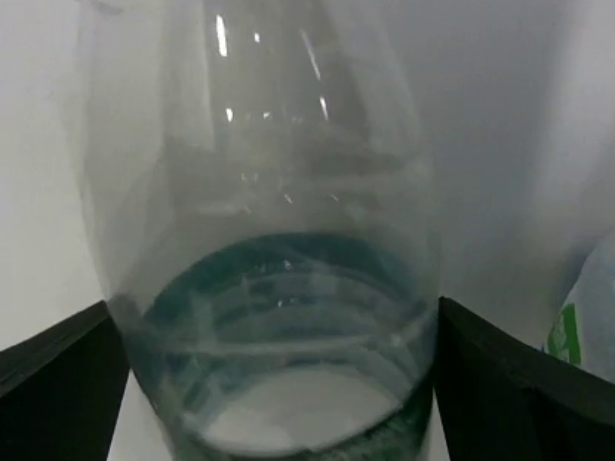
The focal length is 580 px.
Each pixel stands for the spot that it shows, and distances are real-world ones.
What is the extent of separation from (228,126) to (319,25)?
0.032 m

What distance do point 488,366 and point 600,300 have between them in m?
0.055

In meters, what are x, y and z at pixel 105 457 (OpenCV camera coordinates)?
(-0.045, 0.051, 0.129)

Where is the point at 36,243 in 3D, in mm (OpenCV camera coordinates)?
(-81, 4, 173)

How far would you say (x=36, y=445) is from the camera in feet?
0.314

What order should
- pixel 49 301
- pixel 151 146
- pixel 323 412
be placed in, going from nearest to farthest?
pixel 323 412 < pixel 151 146 < pixel 49 301

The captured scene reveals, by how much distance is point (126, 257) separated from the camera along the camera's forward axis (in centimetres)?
16.3

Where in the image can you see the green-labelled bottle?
(283, 374)

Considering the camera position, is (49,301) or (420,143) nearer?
(420,143)

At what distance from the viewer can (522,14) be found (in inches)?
4.40

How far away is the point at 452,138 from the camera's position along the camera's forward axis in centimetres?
12.9

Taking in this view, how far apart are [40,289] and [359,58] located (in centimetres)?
12.8

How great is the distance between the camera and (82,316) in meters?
0.128

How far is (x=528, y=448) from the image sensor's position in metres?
0.084

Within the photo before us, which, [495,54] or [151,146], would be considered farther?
[151,146]

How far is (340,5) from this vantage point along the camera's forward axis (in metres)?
0.117

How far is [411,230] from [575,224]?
0.125ft

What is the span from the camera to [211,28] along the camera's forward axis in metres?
0.124
